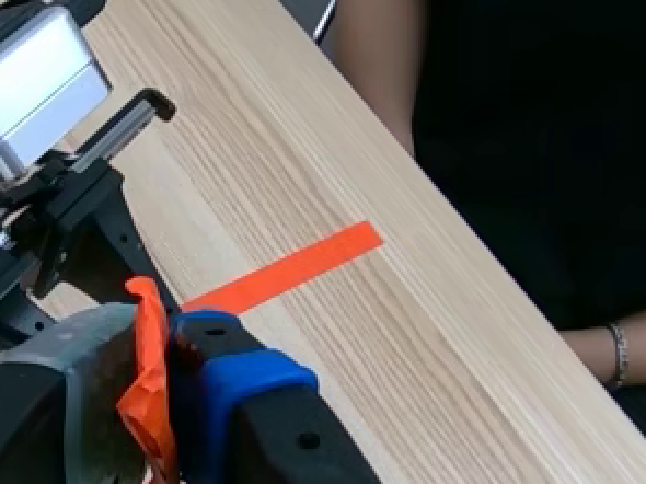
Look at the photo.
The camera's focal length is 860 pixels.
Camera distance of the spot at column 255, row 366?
About 10.4 centimeters.
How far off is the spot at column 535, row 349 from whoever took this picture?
About 54.9 centimeters.
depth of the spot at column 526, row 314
About 56.3 centimeters.
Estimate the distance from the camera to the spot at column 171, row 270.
About 49.8 centimeters.
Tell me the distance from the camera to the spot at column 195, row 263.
About 50.6 centimeters.
